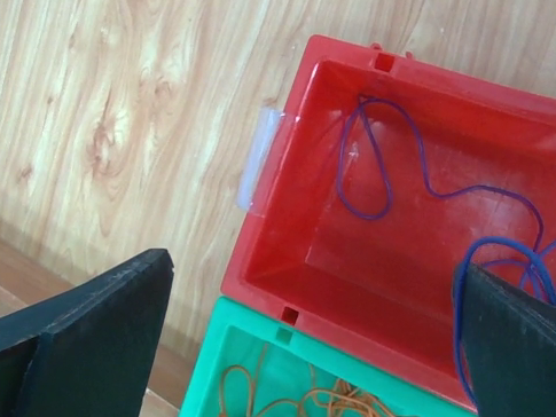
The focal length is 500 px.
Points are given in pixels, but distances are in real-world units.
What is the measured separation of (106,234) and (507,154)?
0.841 feet

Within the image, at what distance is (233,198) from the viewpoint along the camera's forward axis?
30.8 centimetres

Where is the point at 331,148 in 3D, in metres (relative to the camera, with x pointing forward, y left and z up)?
(0.257, -0.028, 0.031)

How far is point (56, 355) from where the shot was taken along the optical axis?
8.7 cm

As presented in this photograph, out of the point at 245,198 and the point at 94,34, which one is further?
the point at 94,34

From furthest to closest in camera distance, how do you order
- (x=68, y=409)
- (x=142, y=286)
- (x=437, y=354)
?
1. (x=437, y=354)
2. (x=142, y=286)
3. (x=68, y=409)

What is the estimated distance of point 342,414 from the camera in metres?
0.272

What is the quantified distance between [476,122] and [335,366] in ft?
0.395

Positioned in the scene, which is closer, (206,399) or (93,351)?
(93,351)

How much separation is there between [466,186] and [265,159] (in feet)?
0.367

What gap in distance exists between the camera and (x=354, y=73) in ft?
0.682

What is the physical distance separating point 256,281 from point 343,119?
0.097 m

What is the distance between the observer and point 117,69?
0.339m

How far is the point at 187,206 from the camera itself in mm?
319

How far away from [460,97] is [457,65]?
8.4 centimetres

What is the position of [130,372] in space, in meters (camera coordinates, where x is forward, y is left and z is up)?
(0.122, 0.035, -0.040)

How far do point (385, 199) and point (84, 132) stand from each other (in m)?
0.213

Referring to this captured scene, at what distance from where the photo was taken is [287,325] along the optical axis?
8.29 inches

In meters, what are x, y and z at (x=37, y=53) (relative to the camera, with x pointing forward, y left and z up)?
(0.364, 0.172, 0.111)

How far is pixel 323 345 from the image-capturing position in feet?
0.669

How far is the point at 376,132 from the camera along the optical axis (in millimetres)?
272

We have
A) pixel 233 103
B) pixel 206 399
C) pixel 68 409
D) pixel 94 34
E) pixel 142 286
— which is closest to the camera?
pixel 68 409
